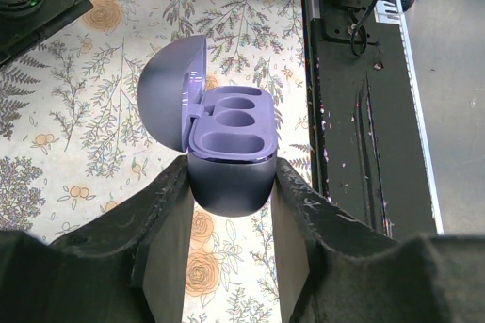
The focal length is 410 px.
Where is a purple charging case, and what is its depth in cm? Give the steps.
Position in the image: (214, 124)
Endpoints: (163, 48), (268, 197)
Span in the image = sqrt((268 - 163)^2 + (197 - 48)^2) = 182 px
Actual span: about 5.6 cm
Distance = focal length * actual span / span in the image = 410 * 5.6 / 182 = 12.6 cm
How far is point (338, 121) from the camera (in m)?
0.45
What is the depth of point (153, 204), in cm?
9.6
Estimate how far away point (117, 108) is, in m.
0.41
